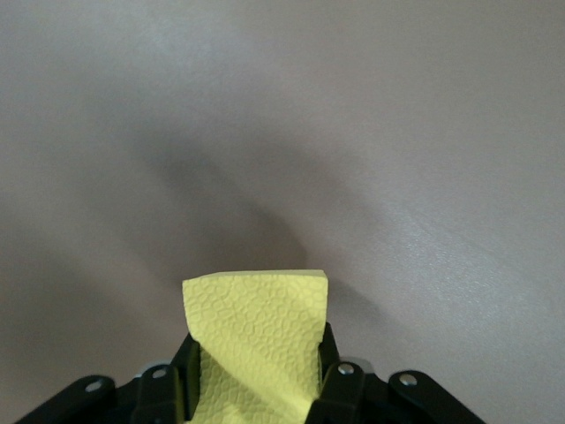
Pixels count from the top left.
### What's the distance to the spot at column 330, row 141 from the camera position?
21.1cm.

### Say whether the spot at column 474, row 193 is located less than 50cm from the camera that shot this.
Yes.

### Find the depth of the spot at column 56, row 156.
23.6cm.

